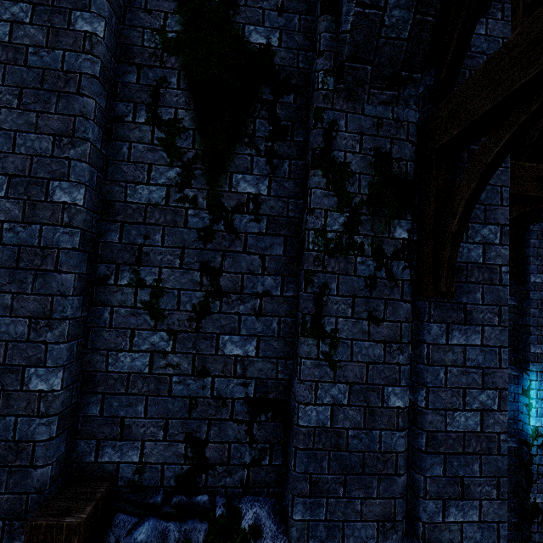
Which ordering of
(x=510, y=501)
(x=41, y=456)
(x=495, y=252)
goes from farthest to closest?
(x=510, y=501), (x=495, y=252), (x=41, y=456)

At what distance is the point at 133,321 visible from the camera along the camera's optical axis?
2.47 meters

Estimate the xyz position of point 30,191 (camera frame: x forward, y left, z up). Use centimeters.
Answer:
(219, 194, 65)

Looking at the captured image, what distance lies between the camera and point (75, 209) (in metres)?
2.22

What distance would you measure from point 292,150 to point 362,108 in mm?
725

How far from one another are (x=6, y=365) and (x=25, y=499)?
1011 mm

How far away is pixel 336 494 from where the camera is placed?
2242 millimetres

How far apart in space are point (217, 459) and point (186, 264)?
1795 millimetres

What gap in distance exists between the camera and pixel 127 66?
103 inches

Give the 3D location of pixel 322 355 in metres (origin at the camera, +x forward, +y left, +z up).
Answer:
(2.31, -0.44, -0.71)

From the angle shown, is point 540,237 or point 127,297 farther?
point 540,237

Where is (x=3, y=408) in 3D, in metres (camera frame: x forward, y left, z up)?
(2.07, 2.04, -1.04)

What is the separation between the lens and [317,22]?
2.61m

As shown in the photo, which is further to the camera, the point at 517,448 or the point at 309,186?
the point at 517,448

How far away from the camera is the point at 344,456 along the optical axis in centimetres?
227

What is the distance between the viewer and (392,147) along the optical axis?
2.48 m

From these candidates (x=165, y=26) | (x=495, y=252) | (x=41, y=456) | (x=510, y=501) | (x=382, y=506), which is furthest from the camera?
(x=510, y=501)

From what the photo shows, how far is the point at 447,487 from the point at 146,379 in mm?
2778

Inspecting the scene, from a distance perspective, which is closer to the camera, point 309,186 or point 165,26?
point 309,186

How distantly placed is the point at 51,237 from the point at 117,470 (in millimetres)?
2064

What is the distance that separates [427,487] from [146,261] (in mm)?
3150

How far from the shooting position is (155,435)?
2422 mm

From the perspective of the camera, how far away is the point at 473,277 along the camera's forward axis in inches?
97.3
